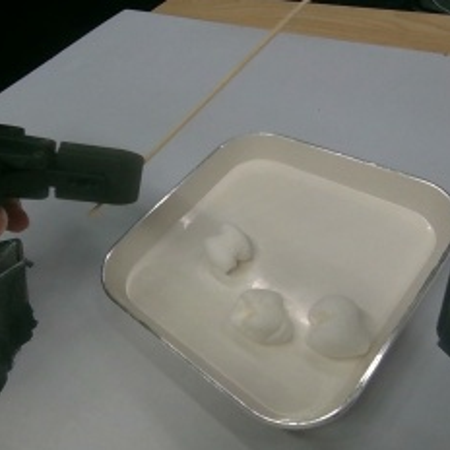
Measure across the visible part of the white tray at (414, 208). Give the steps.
Actual size ≈ 14.9 cm
Opposite edges: (198, 371), (359, 159)
Apparent size = √((359 − 198)² + (371 − 159)²) = 266 px
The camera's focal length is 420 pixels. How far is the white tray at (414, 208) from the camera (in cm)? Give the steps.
Depth = focal length × actual size / apparent size = 420 × 14.9 / 266 = 23.5 cm
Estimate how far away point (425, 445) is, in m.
0.162
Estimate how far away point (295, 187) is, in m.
0.265
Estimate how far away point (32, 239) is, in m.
0.302
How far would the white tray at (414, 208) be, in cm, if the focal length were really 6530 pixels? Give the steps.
Depth = focal length × actual size / apparent size = 6530 × 14.9 / 266 = 365.8 cm
